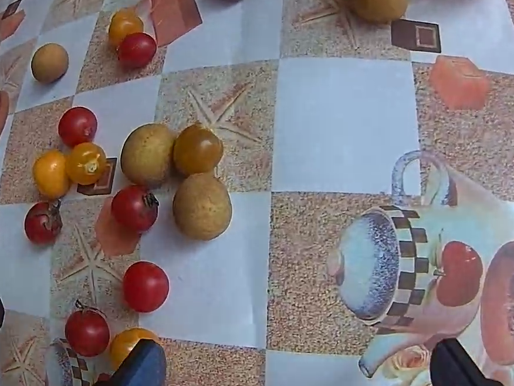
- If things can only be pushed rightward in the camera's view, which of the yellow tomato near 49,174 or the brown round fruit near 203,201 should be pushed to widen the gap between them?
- The brown round fruit
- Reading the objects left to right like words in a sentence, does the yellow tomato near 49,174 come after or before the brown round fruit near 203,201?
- Before
